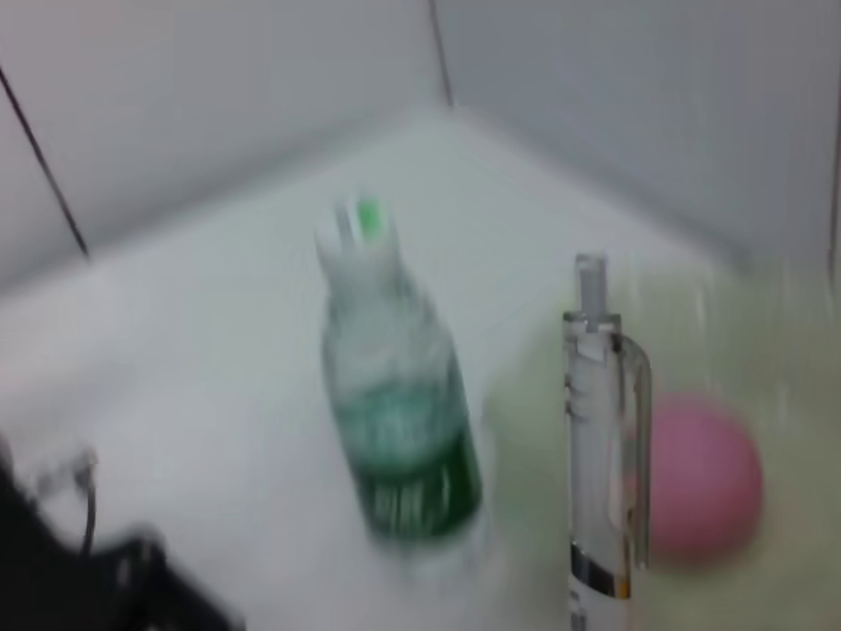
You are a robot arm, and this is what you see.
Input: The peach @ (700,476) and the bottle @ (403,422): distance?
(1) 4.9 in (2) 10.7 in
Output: (1) 4.9 in
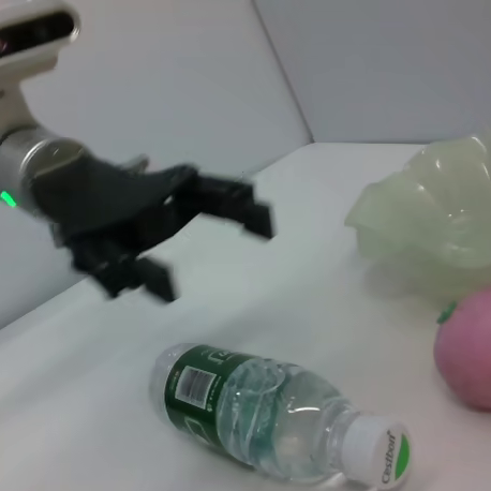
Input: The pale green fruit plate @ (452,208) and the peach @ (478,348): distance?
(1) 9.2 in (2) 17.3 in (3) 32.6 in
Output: (1) 9.2 in
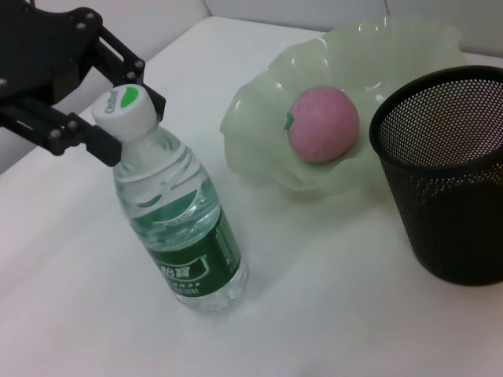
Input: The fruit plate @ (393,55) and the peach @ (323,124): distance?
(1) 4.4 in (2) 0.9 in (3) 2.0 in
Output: (1) 4.4 in
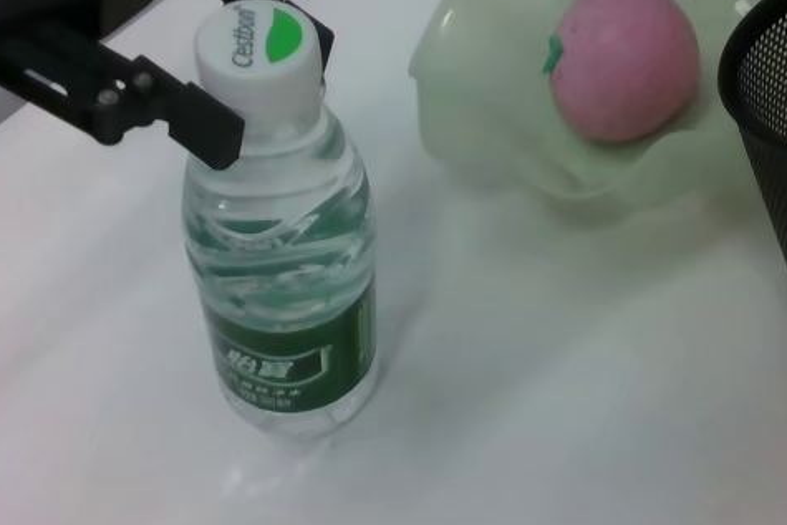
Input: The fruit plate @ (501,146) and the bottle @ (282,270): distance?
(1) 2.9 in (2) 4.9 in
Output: (2) 4.9 in
